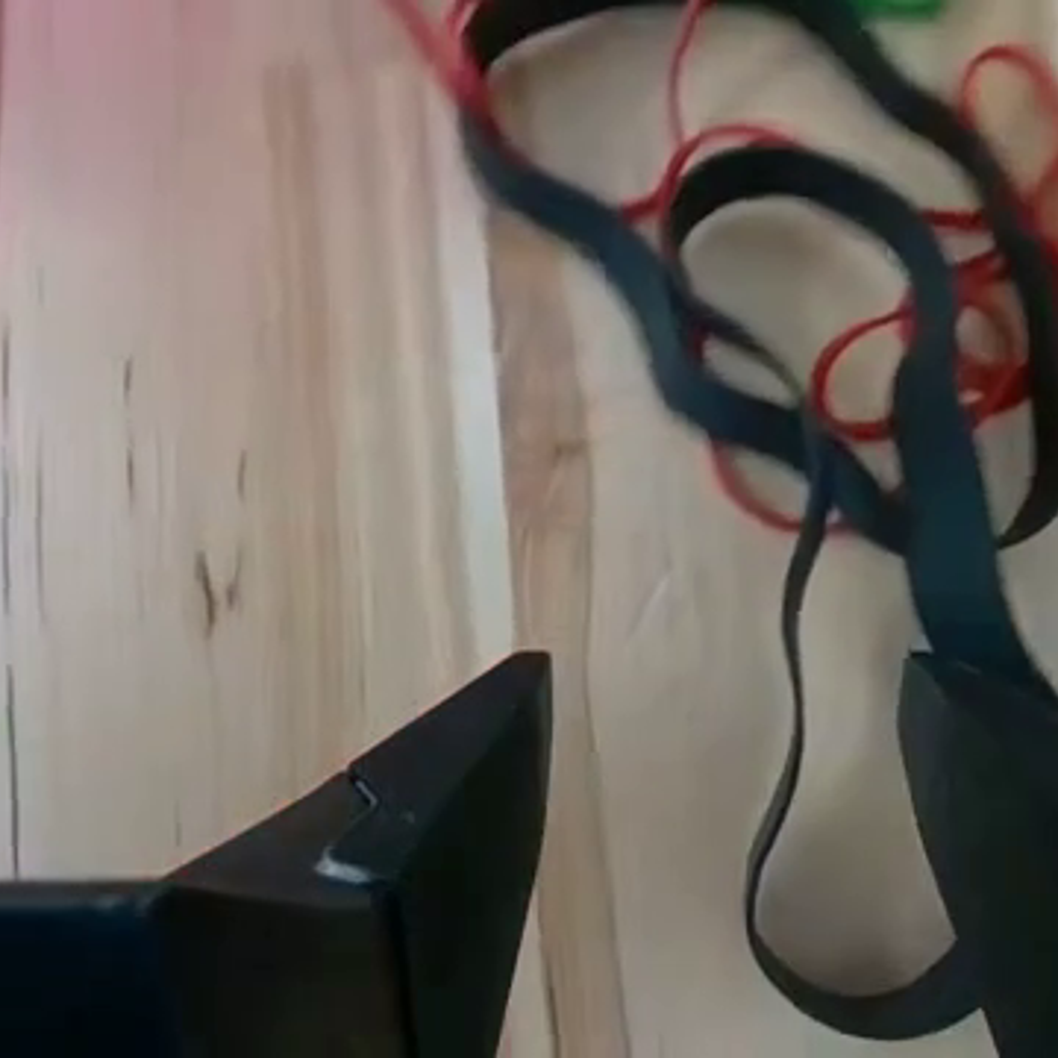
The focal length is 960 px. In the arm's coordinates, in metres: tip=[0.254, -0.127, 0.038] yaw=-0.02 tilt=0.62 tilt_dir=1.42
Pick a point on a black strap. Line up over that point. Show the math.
Black strap: at (936, 1000)
Spot straight below the gripper: (691, 731)
Offset right in the picture: about 0.040 m
Offset up in the picture: about -0.043 m
Picture right, in the arm's axes = (cos(yaw), sin(yaw)) = (cos(-0.02), sin(-0.02)) = (1.000, -0.020)
Picture up, in the arm's axes = (-sin(yaw), cos(yaw)) = (0.020, 1.000)
Move = offset right * picture right + offset up * picture up = 0.040 * (1.000, -0.020) + (-0.043) * (0.020, 1.000) = (0.039, -0.044) m
Goal = tip + move = (0.254, -0.127) + (0.039, -0.044) = (0.293, -0.171) m
Distance to move = sqrt(0.039^2 + (-0.044)^2) = 0.059 m
Already lined up (within 0.02 m)? 0.059 >= 0.02, so no
